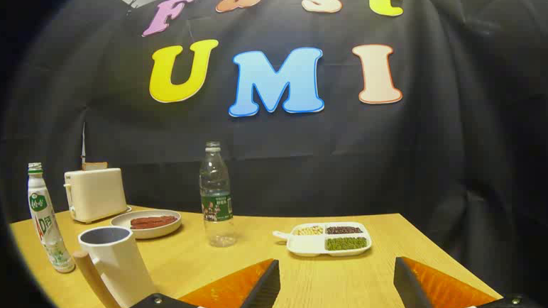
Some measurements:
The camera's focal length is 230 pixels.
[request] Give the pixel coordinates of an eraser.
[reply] I don't see an eraser.
[request] Please tell me the depth of the shallow plate located at (148, 222) as seen from the camera. Give it in mm. Tell me briefly.
[reply] Somewhere near 509 mm.
